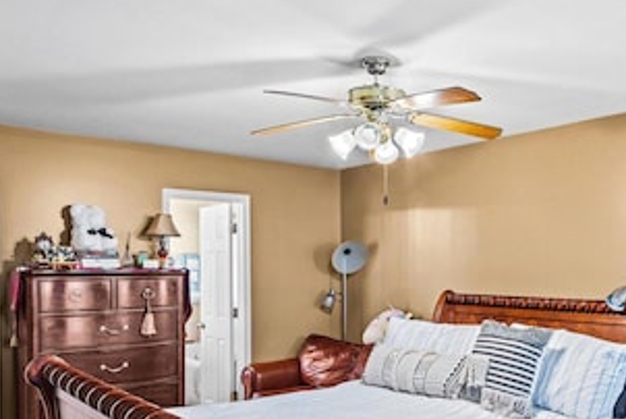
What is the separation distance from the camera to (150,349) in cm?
480

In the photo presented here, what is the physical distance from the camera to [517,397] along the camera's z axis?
3015mm

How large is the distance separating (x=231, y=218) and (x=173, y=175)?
664 millimetres

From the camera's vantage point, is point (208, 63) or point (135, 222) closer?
point (208, 63)

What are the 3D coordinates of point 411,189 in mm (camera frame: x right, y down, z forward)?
(879, -165, 5376)

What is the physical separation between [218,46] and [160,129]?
1.89 m

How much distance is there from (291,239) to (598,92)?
3338 mm

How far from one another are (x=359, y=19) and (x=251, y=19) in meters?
0.43

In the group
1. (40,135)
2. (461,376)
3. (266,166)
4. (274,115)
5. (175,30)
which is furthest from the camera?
(266,166)

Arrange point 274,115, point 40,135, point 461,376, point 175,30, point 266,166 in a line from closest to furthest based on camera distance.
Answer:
1. point 175,30
2. point 461,376
3. point 274,115
4. point 40,135
5. point 266,166

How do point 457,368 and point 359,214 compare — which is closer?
point 457,368

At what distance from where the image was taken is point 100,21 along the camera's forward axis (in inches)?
110

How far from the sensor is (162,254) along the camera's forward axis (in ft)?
17.1

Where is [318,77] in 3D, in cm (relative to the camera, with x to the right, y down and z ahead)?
(5, -67, 333)

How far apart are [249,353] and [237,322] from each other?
0.98 feet

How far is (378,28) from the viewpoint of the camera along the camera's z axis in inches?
104

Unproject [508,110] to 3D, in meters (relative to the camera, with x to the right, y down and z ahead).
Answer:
(1.24, -0.62, 3.80)

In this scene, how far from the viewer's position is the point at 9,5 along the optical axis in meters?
2.67

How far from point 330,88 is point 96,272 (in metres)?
2.24

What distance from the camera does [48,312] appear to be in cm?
444

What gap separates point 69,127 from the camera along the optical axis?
15.7 feet

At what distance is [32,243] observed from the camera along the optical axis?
15.8 feet

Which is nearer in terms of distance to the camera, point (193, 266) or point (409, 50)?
point (409, 50)
